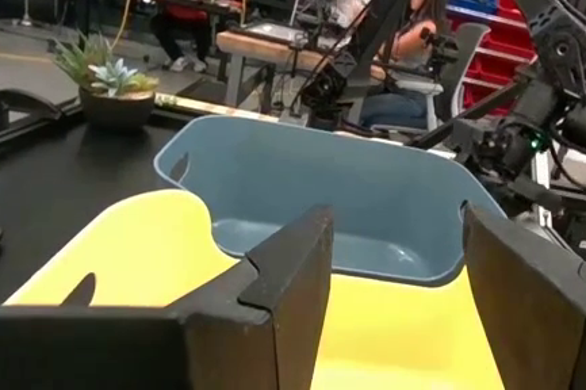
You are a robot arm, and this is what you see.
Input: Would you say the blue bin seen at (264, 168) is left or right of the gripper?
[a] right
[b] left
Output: b
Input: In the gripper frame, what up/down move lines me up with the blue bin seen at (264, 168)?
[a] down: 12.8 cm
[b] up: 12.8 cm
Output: a
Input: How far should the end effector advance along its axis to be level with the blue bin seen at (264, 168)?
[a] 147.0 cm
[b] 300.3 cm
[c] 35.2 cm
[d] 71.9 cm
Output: c
